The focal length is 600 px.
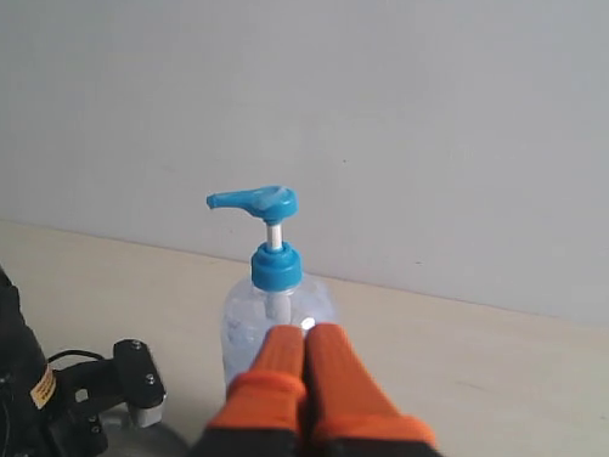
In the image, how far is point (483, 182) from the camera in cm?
65.0

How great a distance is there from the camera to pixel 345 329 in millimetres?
693

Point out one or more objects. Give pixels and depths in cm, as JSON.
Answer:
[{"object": "blue bottle", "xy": [269, 289], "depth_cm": 41.5}]

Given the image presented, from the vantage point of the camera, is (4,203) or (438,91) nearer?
(438,91)

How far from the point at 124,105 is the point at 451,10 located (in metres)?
0.419

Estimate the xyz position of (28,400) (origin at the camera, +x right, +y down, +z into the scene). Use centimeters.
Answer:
(-16.8, 10.5, 37.1)

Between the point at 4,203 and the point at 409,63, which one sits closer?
the point at 409,63

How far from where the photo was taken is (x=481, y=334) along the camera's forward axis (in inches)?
26.82

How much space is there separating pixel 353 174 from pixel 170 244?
1.009 ft

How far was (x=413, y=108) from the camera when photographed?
2.078 ft

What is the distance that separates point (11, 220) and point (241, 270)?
40.8 cm

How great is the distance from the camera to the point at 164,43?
2.278 feet

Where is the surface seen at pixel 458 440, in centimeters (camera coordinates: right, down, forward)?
(13.9, 19.0, 55.2)

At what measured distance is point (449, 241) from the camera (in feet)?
2.302

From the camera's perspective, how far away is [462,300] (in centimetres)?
73.7

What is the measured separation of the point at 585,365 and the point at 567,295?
0.082 meters

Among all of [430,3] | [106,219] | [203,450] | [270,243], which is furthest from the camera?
[106,219]

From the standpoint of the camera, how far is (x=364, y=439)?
7.8 centimetres
